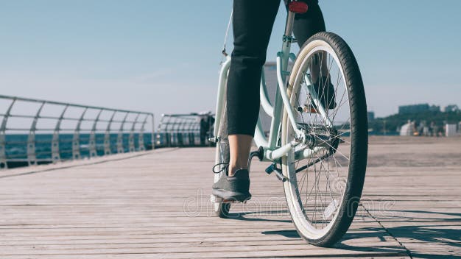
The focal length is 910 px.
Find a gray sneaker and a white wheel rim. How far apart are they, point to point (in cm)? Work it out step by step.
Gray sneaker: pixel (233, 186), depth ≈ 298.0 cm
White wheel rim: pixel (288, 160), depth ≈ 306.2 cm
Offset in the image plane ≈ 19.8 cm
Depth offset = 306.2 − 298.0 = 8.2 cm
Distance = √(offset in the image plane² + depth offset²) = √(19.8² + 8.2²) = 21.4 cm
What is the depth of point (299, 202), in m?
3.016
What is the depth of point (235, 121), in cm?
299.4
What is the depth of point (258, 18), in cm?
293.8
